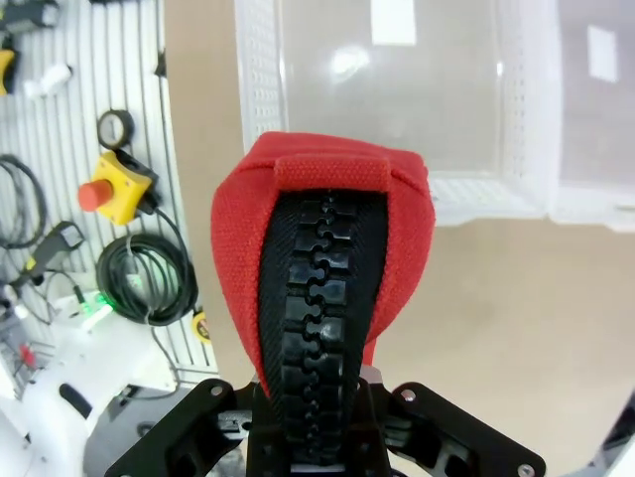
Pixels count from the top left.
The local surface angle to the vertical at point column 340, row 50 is 90°.
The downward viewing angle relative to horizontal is 69°.
